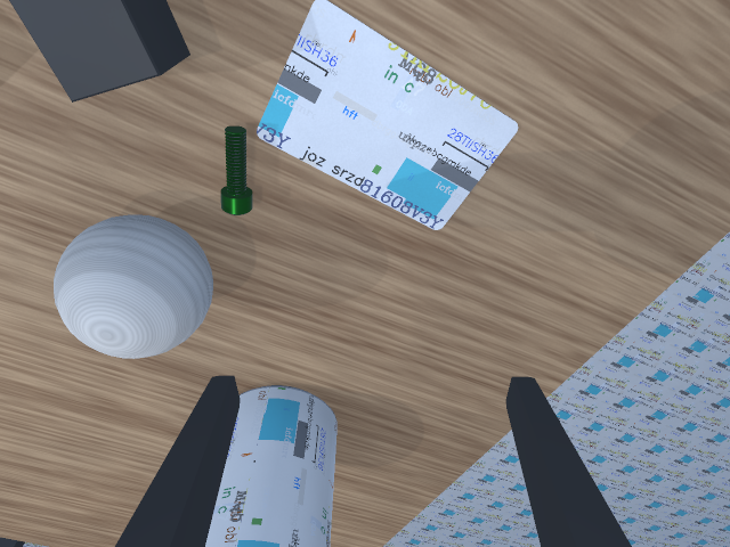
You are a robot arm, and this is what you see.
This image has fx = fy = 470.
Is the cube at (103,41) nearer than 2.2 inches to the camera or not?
Nope.

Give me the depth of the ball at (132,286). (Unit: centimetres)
Roughly 16.2 centimetres from the viewpoint.

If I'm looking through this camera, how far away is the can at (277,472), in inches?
Roughly 8.6 inches.

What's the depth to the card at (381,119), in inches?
Around 6.9 inches.

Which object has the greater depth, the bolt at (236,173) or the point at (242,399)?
Probably the point at (242,399).

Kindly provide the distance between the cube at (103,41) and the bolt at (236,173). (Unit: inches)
approx 2.4 inches

